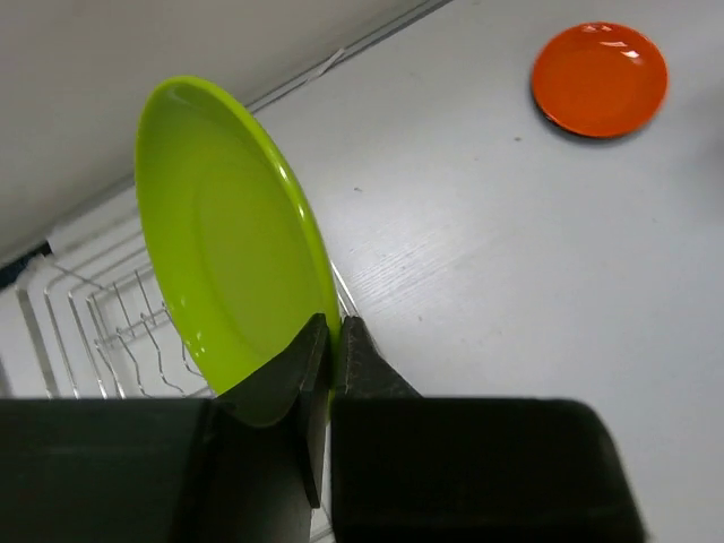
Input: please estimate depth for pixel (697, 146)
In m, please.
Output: 0.515
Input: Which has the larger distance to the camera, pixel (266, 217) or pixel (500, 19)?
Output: pixel (500, 19)
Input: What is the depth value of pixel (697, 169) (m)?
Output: 0.510
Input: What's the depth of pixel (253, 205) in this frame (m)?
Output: 0.188
